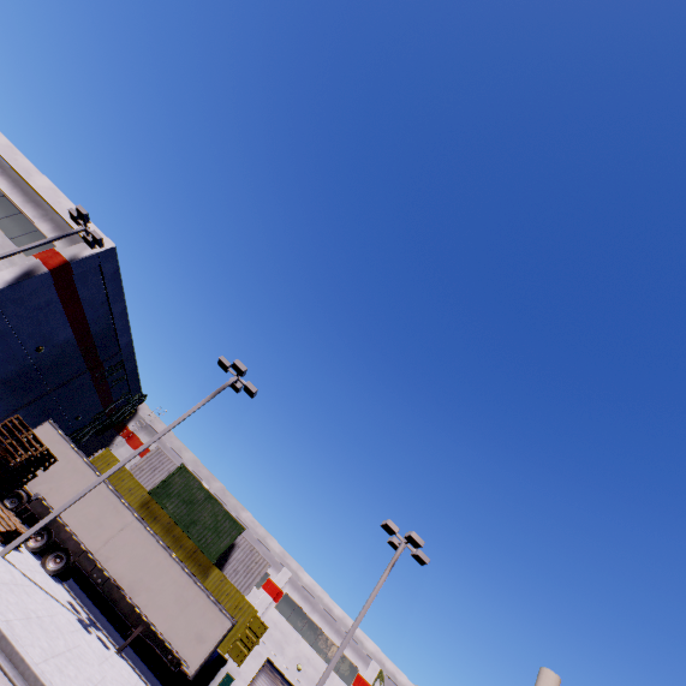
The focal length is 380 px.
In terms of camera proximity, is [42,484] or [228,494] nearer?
[42,484]

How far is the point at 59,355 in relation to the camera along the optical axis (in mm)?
25347

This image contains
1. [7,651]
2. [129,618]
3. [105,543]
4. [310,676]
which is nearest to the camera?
[7,651]

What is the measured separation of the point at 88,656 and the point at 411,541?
1169 centimetres

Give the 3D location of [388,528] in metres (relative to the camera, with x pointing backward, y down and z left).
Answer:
(-17.03, 8.17, -2.03)

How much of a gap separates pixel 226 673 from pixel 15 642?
97.3 ft

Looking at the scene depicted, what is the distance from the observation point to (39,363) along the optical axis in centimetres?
2448

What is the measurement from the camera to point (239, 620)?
2426 cm

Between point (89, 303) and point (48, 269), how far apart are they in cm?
434

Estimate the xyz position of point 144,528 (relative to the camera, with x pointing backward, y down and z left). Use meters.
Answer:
(-21.27, 10.04, 10.73)

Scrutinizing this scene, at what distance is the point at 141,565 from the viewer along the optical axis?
20.4m

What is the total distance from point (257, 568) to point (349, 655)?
14323 millimetres

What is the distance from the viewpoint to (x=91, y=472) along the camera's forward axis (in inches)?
859

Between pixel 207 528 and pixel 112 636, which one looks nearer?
pixel 112 636

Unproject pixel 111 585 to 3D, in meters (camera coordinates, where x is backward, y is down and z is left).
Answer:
(-17.32, 10.68, 10.19)

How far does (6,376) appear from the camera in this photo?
23229mm

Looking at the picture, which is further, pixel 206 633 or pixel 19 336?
pixel 19 336

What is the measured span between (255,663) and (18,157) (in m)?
39.8

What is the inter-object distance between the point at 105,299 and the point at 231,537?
1763 centimetres

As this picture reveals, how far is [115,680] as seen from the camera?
43.0 ft

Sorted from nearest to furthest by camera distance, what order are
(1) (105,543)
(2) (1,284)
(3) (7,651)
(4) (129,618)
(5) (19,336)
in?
(3) (7,651) < (4) (129,618) < (2) (1,284) < (1) (105,543) < (5) (19,336)

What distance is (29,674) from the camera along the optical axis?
332 inches

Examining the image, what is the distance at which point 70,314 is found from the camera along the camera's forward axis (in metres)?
23.5
